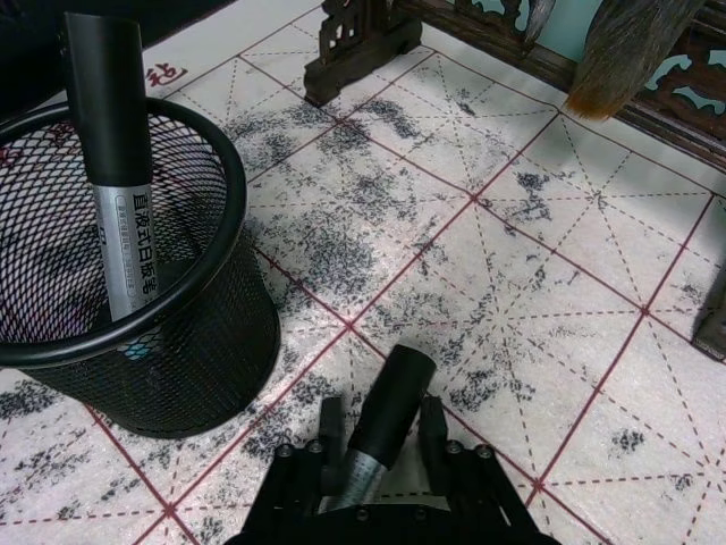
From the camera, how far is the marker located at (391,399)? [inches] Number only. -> 6.7
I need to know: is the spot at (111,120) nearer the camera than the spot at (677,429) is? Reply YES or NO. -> YES.
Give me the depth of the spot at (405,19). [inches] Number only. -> 11.5
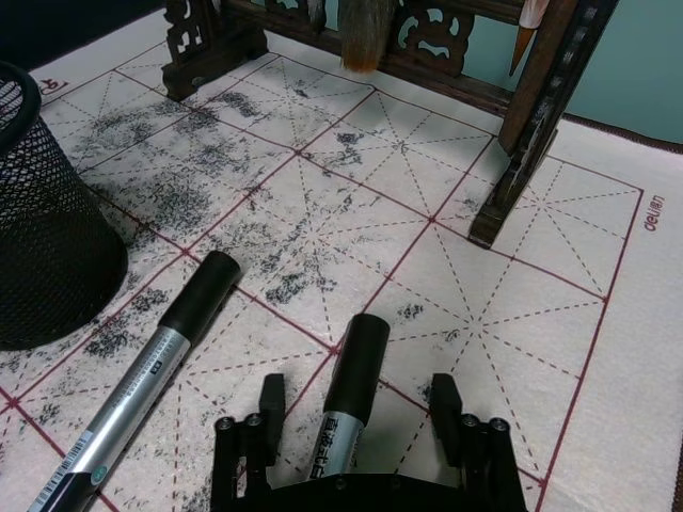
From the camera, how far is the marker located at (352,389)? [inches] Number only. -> 6.6
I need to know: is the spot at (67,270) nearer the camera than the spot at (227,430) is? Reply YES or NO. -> NO.
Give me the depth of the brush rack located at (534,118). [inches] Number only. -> 7.6
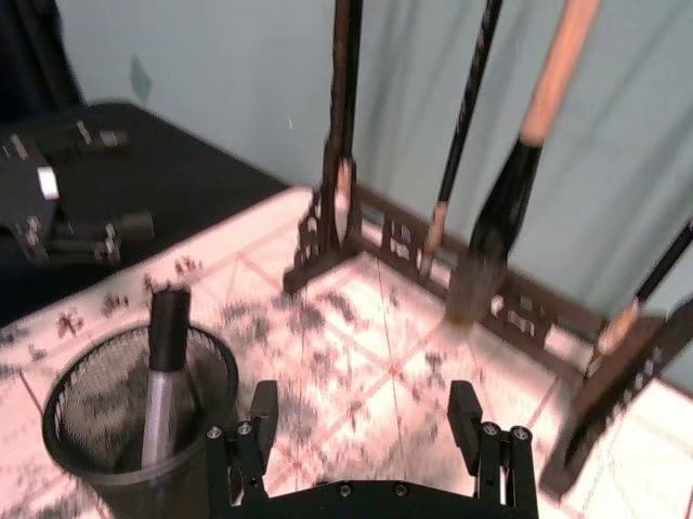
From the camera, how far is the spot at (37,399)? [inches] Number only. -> 13.0
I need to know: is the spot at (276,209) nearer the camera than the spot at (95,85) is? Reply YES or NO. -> YES.
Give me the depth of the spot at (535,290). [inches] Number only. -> 14.3
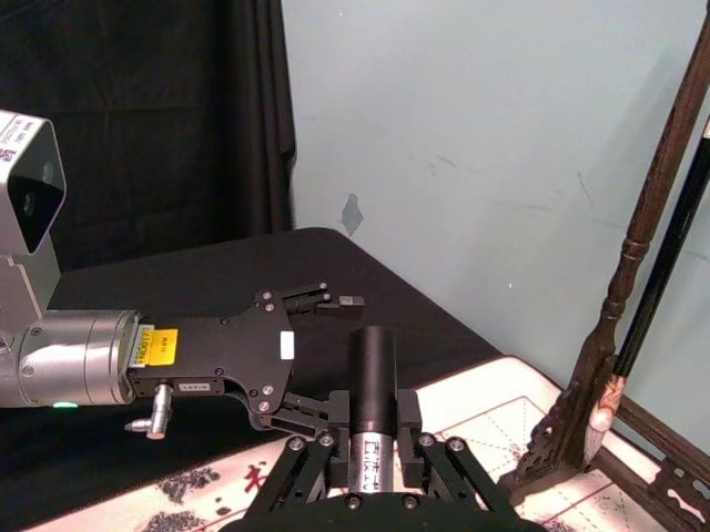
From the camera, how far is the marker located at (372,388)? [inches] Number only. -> 6.4
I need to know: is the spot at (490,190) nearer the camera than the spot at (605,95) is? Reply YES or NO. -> NO.
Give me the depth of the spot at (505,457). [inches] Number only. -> 14.1
